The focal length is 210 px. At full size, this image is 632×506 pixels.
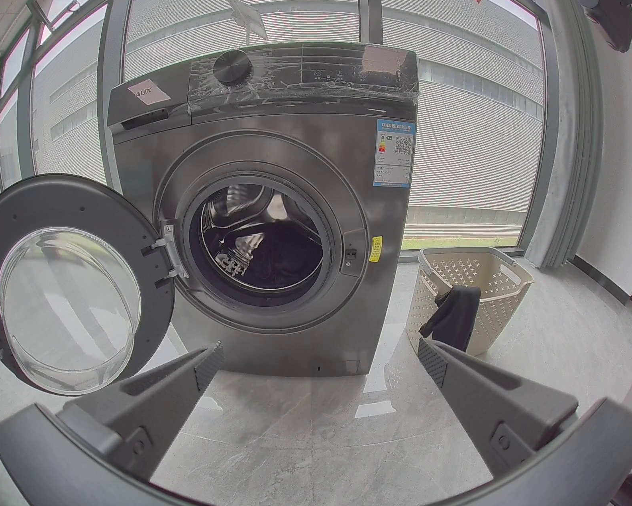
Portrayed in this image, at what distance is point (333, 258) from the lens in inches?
16.04

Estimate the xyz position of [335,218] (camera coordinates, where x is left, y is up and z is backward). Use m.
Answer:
(-0.035, 0.063, -0.373)

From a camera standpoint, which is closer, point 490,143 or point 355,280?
point 355,280

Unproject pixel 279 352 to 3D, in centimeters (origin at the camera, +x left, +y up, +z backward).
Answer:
(10.1, -28.0, -54.9)

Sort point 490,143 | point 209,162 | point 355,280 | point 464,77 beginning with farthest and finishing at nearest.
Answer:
point 490,143, point 464,77, point 355,280, point 209,162

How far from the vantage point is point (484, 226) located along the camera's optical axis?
126.6 centimetres

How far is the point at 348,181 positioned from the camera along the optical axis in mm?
331

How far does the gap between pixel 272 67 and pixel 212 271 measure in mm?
451

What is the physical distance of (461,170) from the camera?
1.065 m

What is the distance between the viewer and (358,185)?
33.3 cm

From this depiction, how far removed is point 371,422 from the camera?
0.490 metres

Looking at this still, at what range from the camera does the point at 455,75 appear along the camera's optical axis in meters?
0.790

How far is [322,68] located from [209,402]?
869mm

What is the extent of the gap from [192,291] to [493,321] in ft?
2.920

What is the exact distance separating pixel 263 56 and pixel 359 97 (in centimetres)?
16.3

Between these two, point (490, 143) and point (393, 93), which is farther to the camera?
point (490, 143)

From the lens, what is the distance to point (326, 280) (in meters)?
0.434

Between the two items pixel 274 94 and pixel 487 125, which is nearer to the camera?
pixel 274 94

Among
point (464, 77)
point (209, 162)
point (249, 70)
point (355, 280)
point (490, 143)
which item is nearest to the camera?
point (249, 70)

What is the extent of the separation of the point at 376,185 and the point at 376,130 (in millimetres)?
90

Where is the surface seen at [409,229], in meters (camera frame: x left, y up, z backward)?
(-0.604, 0.144, -1.258)

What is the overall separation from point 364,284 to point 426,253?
0.378 m

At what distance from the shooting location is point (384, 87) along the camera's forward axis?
0.247 meters
